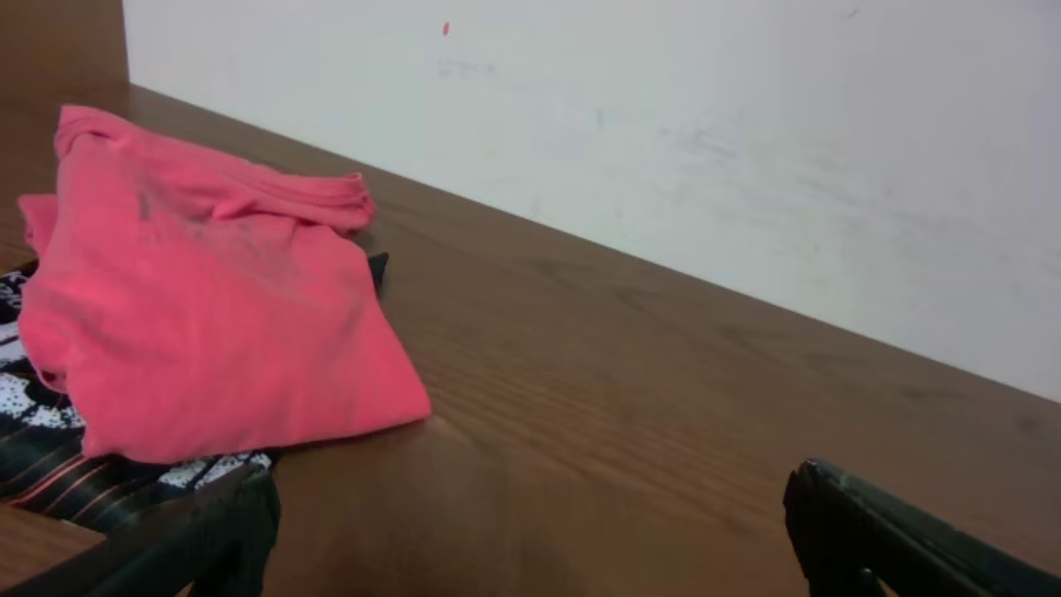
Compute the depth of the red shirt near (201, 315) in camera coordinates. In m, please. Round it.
Around 0.24 metres.
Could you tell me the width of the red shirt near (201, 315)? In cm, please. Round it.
Probably around 18 centimetres.
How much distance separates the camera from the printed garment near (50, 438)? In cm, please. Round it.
22 centimetres from the camera.
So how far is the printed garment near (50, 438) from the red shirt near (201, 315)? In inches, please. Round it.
About 3 inches apart.
